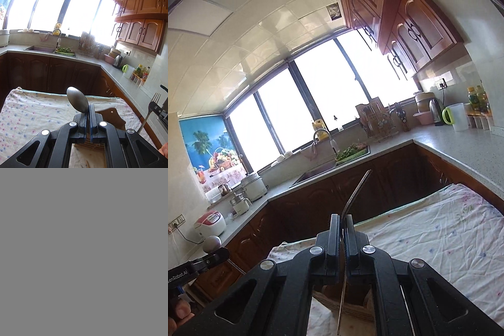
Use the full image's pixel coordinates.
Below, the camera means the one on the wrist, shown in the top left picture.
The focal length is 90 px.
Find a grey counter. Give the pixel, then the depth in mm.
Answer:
(122, 80), 935 mm

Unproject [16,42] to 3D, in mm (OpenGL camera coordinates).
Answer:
(-1321, 805, -1240)

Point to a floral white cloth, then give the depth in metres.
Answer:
(30,118), 0.313 metres

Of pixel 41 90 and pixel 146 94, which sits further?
pixel 41 90

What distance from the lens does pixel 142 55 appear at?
3.694 ft

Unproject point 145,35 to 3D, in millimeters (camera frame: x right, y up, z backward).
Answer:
(739, 594, -769)

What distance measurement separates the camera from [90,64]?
121.9 centimetres

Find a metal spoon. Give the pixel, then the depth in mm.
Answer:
(77, 99), 105 mm

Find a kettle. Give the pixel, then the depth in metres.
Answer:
[117,61], 1.341 metres

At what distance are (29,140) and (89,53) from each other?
4.971ft

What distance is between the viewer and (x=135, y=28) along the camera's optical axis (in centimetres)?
92.3

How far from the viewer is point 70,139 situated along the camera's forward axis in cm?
6.8

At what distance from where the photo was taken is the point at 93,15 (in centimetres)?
145.3

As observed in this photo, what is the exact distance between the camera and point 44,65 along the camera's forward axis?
110.4cm

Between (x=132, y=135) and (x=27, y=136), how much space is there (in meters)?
0.345

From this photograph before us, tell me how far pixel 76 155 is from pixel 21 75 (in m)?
1.295

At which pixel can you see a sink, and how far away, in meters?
(40, 48), 1.333 meters

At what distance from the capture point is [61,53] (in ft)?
3.878

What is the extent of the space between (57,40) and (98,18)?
3.261ft

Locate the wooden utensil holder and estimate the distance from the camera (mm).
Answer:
(113, 116), 259 mm

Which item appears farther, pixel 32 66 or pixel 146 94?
pixel 32 66

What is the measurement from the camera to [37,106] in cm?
38.7

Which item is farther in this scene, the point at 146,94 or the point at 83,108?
the point at 146,94
